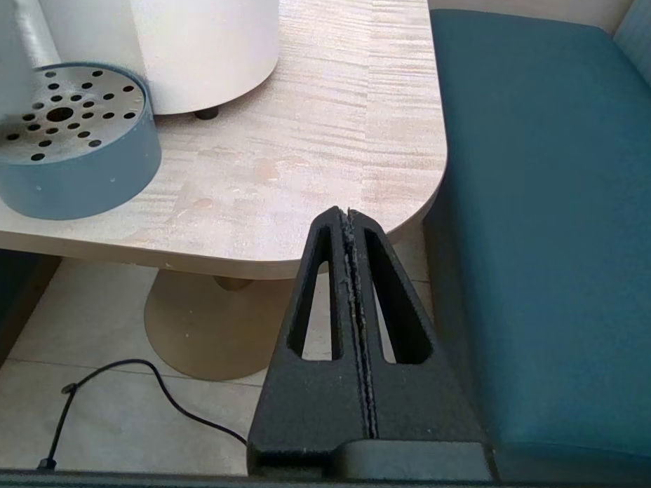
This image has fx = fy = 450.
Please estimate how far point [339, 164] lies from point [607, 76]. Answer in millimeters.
It comes to 981 millimeters.
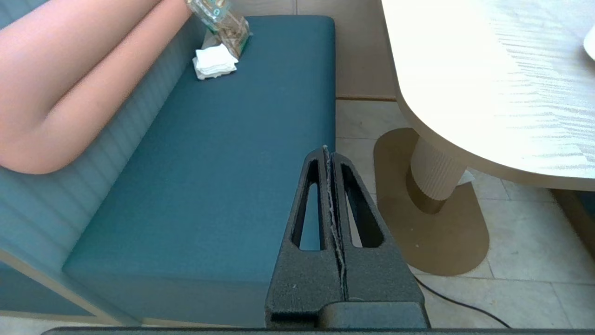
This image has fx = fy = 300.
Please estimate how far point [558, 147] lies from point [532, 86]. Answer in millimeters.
It comes to 126 millimeters.
